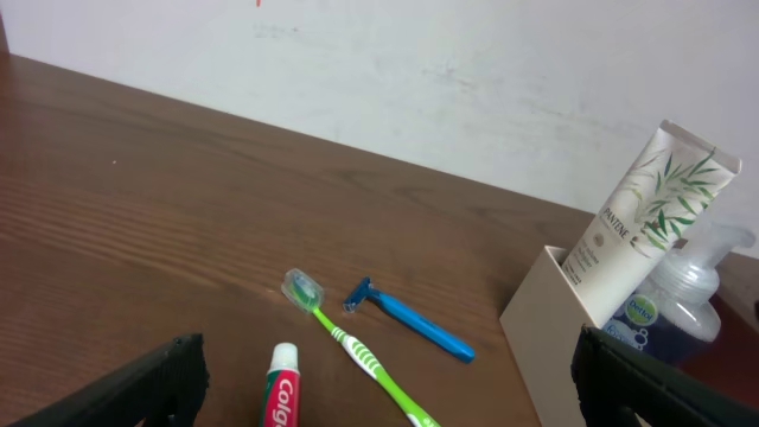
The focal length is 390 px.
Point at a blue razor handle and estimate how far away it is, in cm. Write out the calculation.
Pixel: (409, 318)
Opposite edges: (370, 292), (473, 359)
Span in the image = sqrt((473 - 370)^2 + (359 - 292)^2) = 123 px
Actual span: about 10.1 cm
Distance = focal length * actual span / span in the image = 390 * 10.1 / 123 = 32.0 cm
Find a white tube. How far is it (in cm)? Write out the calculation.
Pixel: (681, 171)
Opposite edges: (575, 288), (705, 141)
Span in the image = sqrt((705 - 575)^2 + (288 - 141)^2) = 196 px
Actual span: about 12.7 cm
Distance = focal length * actual span / span in the image = 390 * 12.7 / 196 = 25.3 cm
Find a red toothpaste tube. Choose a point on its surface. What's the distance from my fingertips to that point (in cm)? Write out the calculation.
Where the fingertips would meet: pixel (379, 351), depth: about 9.5 cm
Red toothpaste tube: pixel (282, 377), depth: about 23.9 cm
Forward = object depth - fingertip depth = 23.9 - 9.5 = 14.4 cm
Right of the fingertips: about -6.1 cm
Down from the fingertips: about 6.8 cm
Straight-line distance = sqrt(forward^2 + right^2 + down^2) = sqrt(14.4^2 + (-6.1)^2 + 6.8^2) = 17.1 cm
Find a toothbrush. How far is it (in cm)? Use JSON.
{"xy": [301, 290], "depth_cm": 31.5}
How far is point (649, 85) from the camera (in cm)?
54.3
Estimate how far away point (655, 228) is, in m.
0.25
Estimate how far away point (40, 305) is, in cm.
25.8
